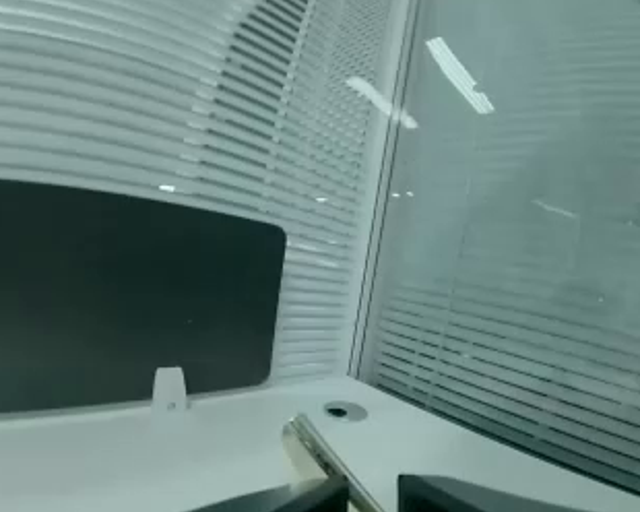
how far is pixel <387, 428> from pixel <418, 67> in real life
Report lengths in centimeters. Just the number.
75.9
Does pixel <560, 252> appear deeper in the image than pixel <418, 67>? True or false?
False
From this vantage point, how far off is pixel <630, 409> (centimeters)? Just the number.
25.6
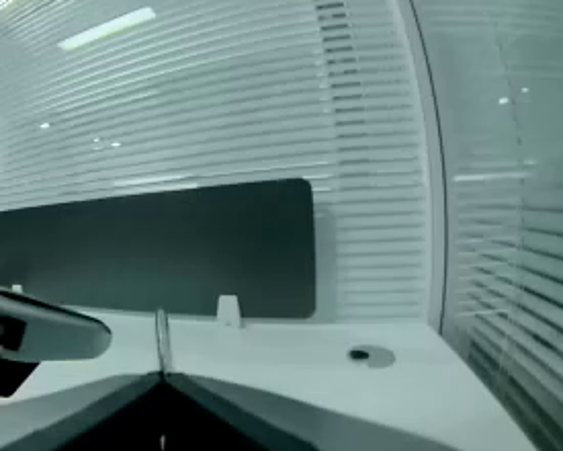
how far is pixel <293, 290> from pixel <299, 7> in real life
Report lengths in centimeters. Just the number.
53.5
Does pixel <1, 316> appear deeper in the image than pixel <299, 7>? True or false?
False
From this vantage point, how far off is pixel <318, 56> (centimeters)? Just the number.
56.6
